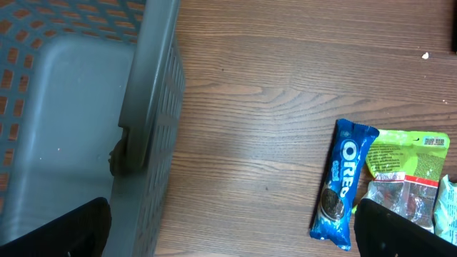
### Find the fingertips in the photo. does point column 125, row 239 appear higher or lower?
lower

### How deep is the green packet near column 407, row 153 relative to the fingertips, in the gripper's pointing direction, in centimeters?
24.1

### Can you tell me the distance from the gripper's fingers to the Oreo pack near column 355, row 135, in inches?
13.3

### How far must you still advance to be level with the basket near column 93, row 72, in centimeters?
31.4

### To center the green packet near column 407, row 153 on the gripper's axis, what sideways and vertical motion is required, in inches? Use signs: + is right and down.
11.1, 4.9

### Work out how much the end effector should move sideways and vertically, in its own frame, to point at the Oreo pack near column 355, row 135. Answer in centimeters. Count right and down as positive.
20.0, 9.7

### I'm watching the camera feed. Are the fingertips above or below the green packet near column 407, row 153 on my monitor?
below

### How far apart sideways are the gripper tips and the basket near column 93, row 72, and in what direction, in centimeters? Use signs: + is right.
-22.7

